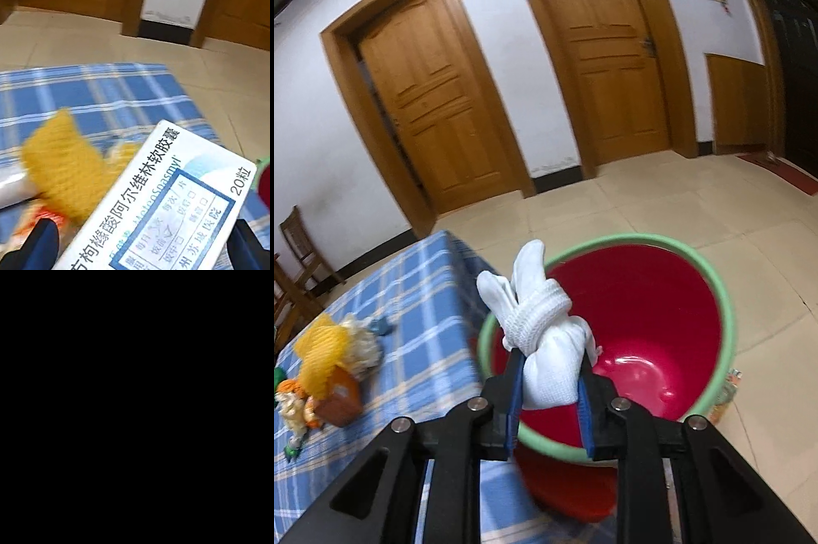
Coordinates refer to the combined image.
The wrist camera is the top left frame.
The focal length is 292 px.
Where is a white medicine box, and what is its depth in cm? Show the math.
Location: (149, 242)
Endpoints: (102, 199), (213, 267)
Apparent size = sqrt((213 - 102)^2 + (267 - 199)^2) = 130 px
Physical size ≈ 4.6 cm
Distance = focal length * physical size / apparent size = 292 * 4.6 / 130 = 10.3 cm
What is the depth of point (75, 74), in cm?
38.9
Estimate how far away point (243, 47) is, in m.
2.098
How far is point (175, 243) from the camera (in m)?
0.096
